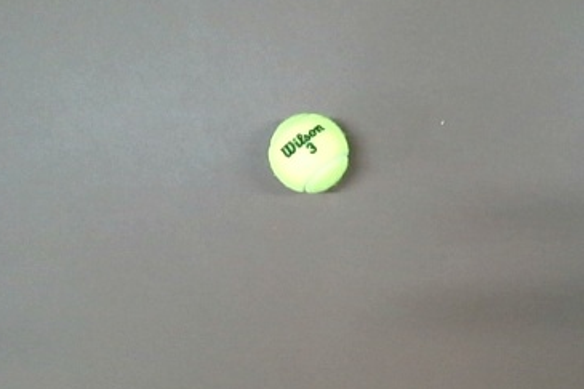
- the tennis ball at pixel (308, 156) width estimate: 66 mm.
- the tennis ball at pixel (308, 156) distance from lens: 512 mm.
